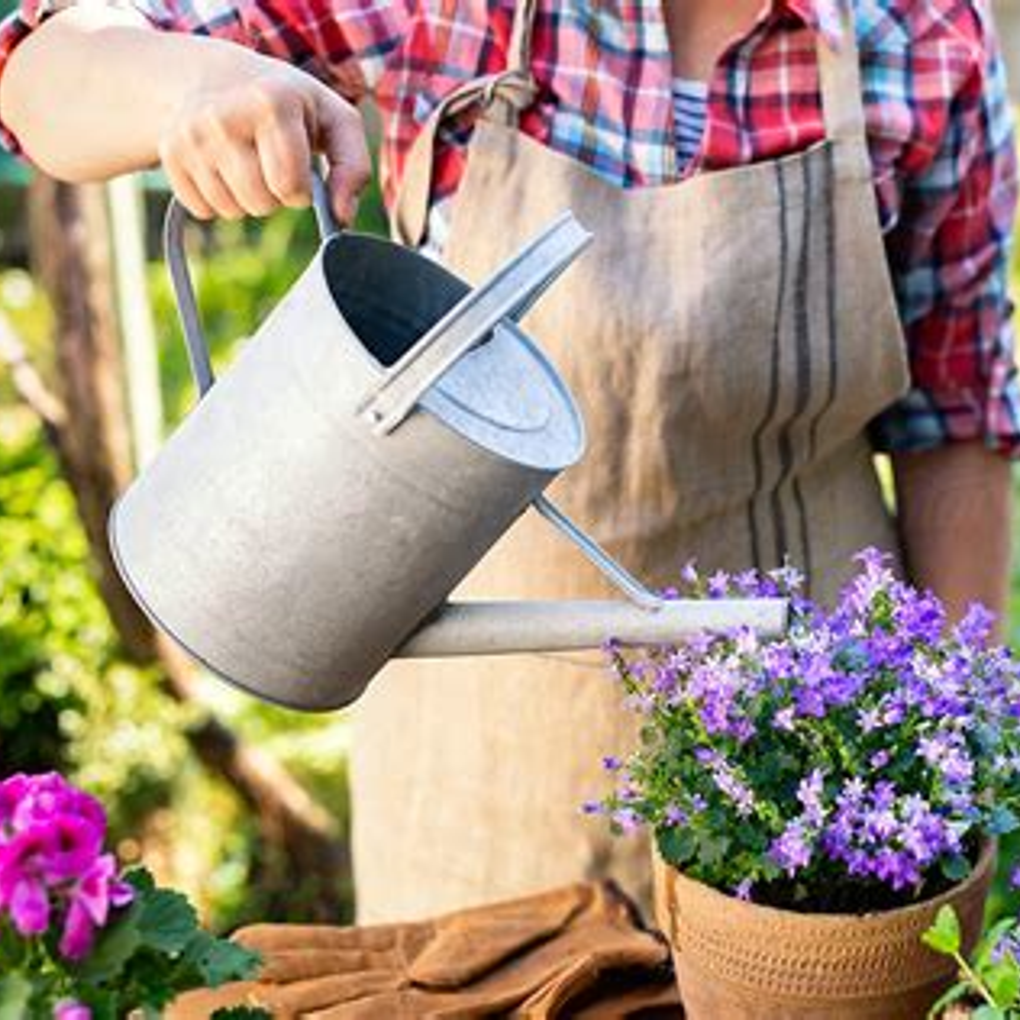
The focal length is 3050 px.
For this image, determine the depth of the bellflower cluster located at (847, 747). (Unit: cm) I'd estimate 151 cm.
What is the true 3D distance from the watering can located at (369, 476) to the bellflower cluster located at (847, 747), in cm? Looks like 27 cm.
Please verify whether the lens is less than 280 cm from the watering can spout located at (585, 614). yes
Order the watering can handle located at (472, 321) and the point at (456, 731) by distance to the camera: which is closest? The watering can handle located at (472, 321), it seems.
